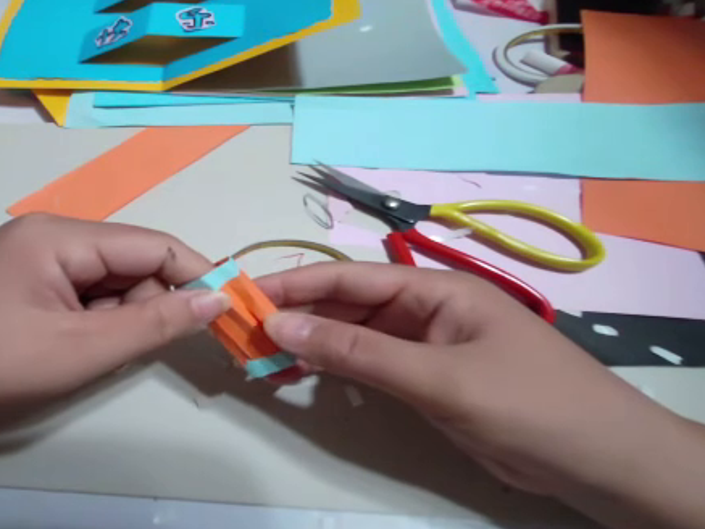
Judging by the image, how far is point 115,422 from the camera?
21.9 centimetres

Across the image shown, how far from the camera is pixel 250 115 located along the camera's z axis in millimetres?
333

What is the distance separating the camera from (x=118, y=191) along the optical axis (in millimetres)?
282

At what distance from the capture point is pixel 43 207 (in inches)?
10.47

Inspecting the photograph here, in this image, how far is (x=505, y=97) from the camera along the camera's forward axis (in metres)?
0.388

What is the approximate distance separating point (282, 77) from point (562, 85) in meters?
0.201

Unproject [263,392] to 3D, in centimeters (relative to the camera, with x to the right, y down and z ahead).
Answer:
(-4.3, 7.8, 24.3)

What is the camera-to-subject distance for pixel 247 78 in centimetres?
35.0

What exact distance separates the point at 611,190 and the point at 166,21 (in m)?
0.319

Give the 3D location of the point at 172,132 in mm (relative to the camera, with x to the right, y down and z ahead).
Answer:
(-119, -119, 314)

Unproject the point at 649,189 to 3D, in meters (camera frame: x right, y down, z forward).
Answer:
(0.161, -0.061, 0.353)

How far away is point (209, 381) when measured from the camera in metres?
0.240

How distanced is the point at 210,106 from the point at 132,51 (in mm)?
91

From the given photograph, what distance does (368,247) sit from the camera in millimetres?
296

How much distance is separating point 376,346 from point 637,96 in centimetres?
33.9

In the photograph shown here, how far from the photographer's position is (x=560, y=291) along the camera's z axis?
0.992 ft

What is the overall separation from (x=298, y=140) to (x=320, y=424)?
21.9cm
